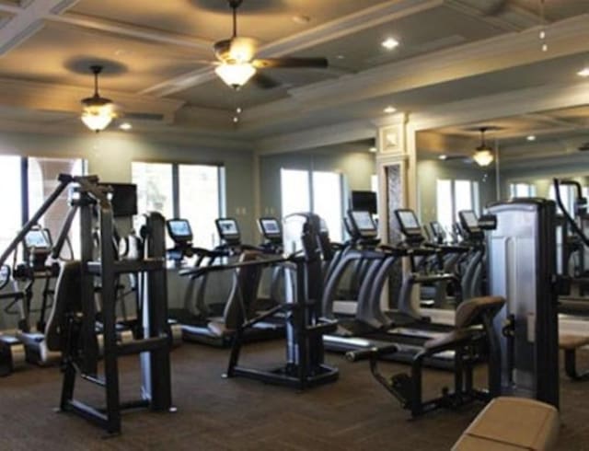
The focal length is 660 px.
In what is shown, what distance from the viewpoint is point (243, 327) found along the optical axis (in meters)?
5.68

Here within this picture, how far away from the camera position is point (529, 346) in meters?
4.21

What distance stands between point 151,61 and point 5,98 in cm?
202

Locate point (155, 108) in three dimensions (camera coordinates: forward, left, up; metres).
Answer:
(8.76, 1.85, 1.57)

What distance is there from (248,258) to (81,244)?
1619mm

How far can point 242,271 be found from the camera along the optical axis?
6.02m

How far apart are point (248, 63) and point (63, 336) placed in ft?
8.23

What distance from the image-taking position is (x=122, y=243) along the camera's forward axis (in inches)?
204

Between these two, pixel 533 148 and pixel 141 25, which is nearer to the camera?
pixel 141 25

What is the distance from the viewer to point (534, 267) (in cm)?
412

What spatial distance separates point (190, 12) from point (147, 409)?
3.16m

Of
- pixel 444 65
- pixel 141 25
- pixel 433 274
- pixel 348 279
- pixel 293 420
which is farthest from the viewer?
pixel 348 279

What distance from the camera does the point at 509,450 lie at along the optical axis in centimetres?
111

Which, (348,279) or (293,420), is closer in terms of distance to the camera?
(293,420)

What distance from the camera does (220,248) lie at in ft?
29.9

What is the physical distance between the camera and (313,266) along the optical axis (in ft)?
18.5

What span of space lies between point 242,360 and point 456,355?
262 cm

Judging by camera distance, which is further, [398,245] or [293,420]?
[398,245]

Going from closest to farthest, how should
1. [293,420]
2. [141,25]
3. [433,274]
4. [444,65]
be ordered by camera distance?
[293,420]
[141,25]
[444,65]
[433,274]

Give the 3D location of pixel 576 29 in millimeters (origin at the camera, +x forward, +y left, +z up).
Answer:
(5742, -2469, 1712)

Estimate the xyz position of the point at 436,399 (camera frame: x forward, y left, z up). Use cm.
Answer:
(457, -99, -121)

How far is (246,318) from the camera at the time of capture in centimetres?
593

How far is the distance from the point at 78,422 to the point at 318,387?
1874mm
